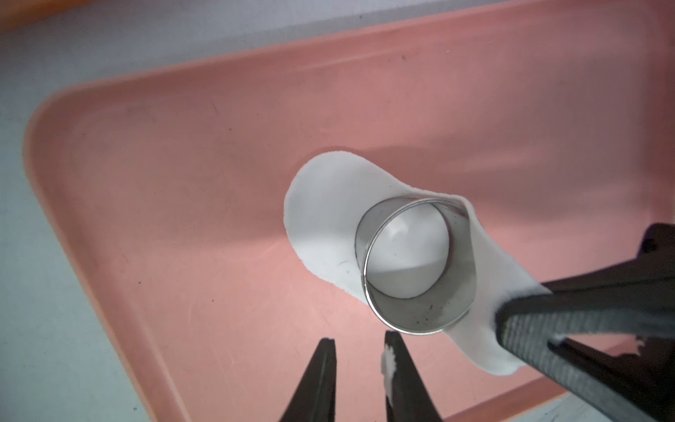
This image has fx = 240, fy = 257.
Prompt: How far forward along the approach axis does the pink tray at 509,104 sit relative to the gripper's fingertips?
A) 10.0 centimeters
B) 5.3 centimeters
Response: A) 10.0 centimeters

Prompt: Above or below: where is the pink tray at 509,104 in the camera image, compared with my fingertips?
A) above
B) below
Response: A) above

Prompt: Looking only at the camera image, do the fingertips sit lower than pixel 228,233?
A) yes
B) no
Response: A) yes

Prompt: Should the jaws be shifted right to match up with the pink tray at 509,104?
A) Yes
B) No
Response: A) Yes

